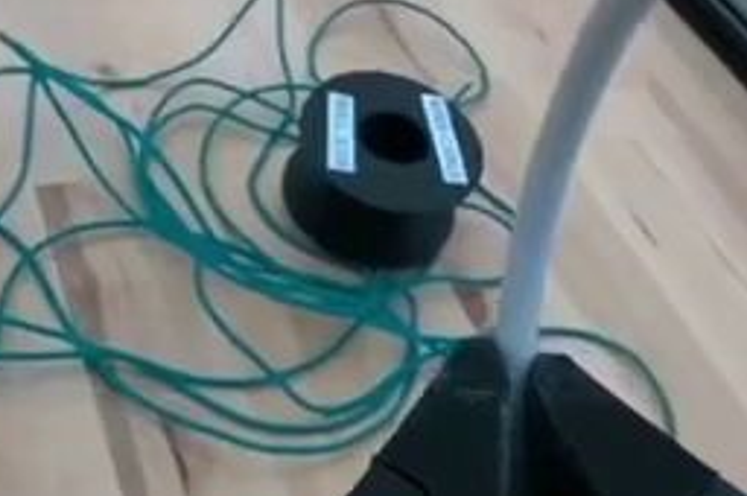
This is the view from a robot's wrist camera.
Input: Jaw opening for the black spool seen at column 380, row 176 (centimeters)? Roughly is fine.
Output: around 6 cm
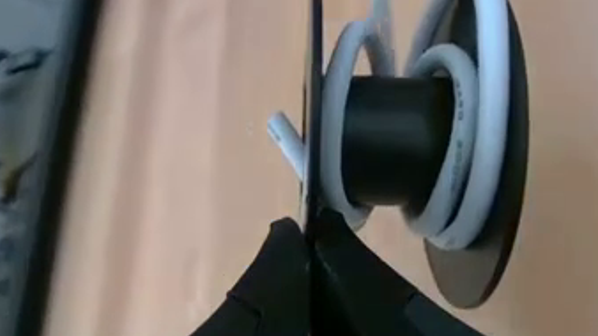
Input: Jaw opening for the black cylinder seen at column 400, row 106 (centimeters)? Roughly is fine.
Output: around 2 cm
